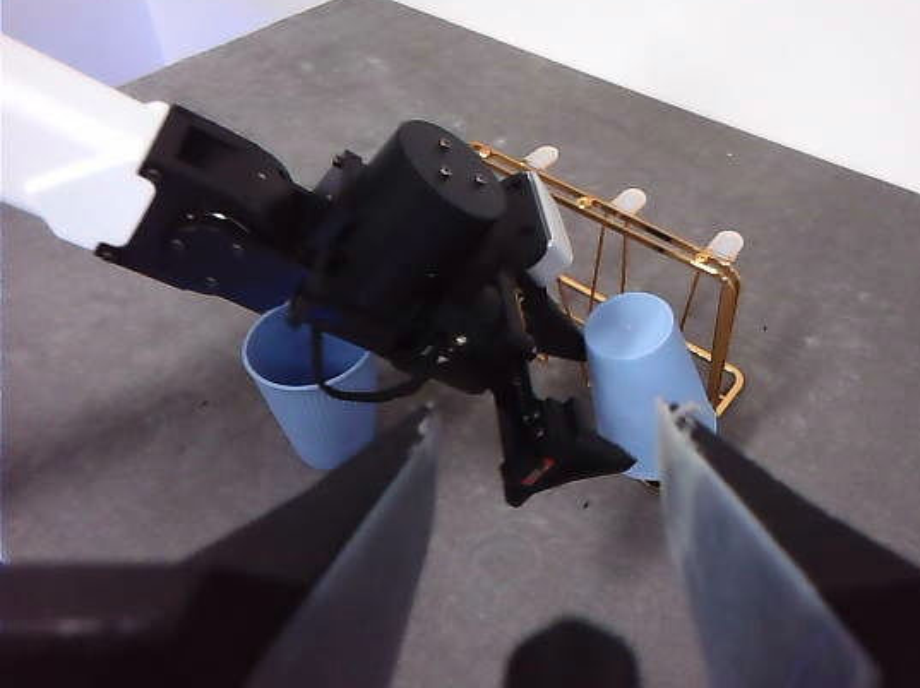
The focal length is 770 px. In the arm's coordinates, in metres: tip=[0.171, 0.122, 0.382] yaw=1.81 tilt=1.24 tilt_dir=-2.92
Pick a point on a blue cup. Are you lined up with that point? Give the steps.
Blue cup: pixel (638, 353)
Spot straight below the gripper: below the picture
Gap right in the picture ≈ 0.050 m
Gap up in the picture ≈ 0.178 m
Picture right, in the arm's axes = (cos(yaw), sin(yaw)) = (cos(1.81), sin(1.81)) = (-0.237, 0.972)
Picture up, in the arm's axes = (-sin(yaw), cos(yaw)) = (-0.972, -0.237)
Move = gap right · picture right + gap up · picture up = 0.050 · (-0.237, 0.972) + 0.178 · (-0.972, -0.237) = (-0.185, 0.006) m
Target = tip + move = (0.171, 0.122) + (-0.185, 0.006) = (-0.014, 0.128) m
Length of the move = √((-0.185)² + 0.006²) = 0.185 m
Lined up (within 0.02 m)? 0.185 ≥ 0.02, so no
